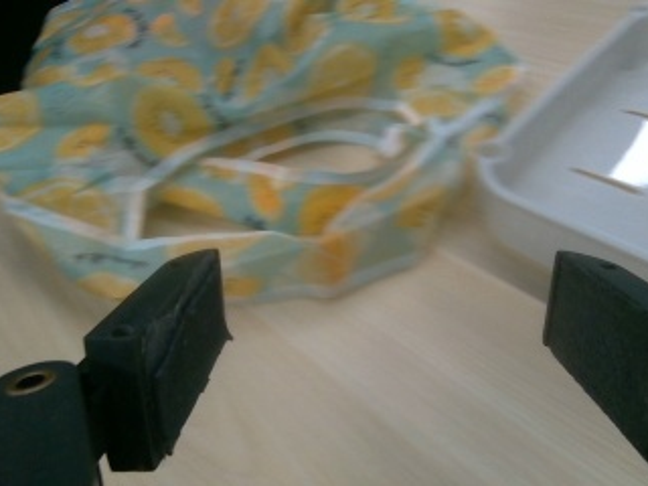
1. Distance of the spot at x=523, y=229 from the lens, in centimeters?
Approximately 18.9 cm.
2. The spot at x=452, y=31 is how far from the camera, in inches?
Approximately 10.8 in.
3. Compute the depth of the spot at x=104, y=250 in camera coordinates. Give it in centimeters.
Approximately 23.9 cm.
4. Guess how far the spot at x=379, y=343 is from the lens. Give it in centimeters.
Approximately 19.6 cm.
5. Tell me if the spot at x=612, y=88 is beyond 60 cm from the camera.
No.
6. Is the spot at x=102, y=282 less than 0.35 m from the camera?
Yes.
